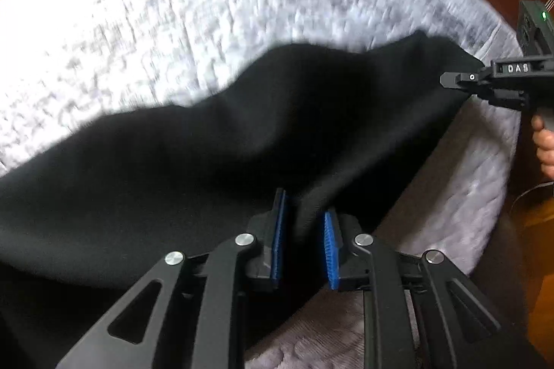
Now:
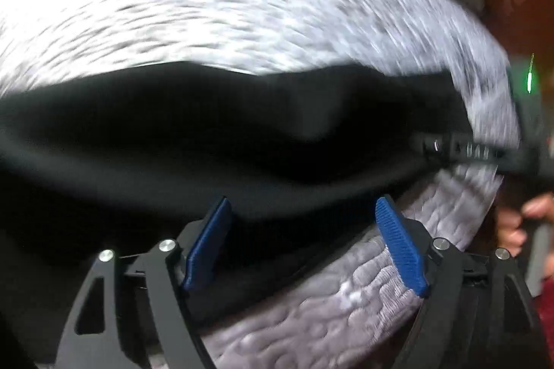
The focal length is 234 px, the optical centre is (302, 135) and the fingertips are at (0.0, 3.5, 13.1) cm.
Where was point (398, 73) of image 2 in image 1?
[363, 49]
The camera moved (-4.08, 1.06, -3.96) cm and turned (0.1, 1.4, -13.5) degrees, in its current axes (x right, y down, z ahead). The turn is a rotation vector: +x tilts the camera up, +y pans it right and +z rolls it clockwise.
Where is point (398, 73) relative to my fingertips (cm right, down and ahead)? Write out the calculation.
In image 1: (363, 49)
Lens distortion: too large to triangulate
Depth: about 29.9 cm
Right of the camera: about 13.4 cm
Down from the camera: about -8.6 cm
Offset = (right, down, depth) - fingertips = (13.4, -8.6, 29.9) - (0.0, 3.5, 13.1) = (13.4, -12.1, 16.8) cm
Between the fingers? no
